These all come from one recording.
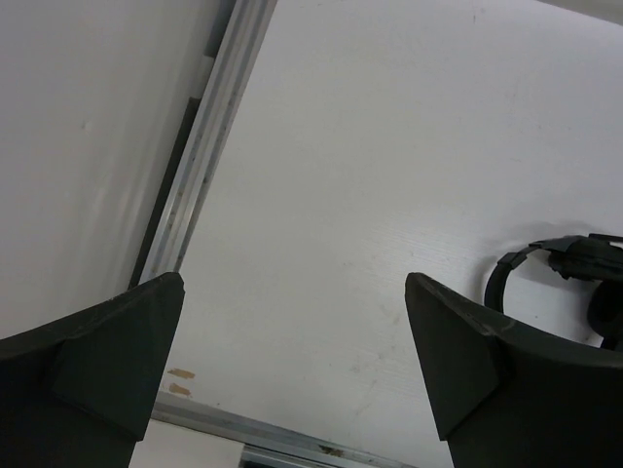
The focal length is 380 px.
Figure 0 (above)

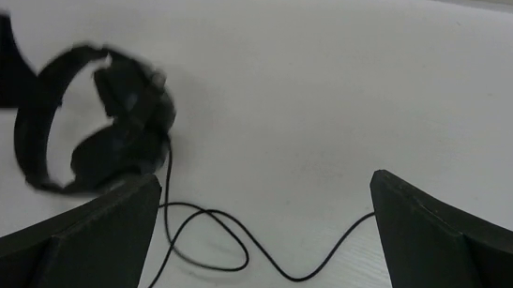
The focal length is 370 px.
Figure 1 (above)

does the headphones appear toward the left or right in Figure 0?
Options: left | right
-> right
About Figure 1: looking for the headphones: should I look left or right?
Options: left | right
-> left
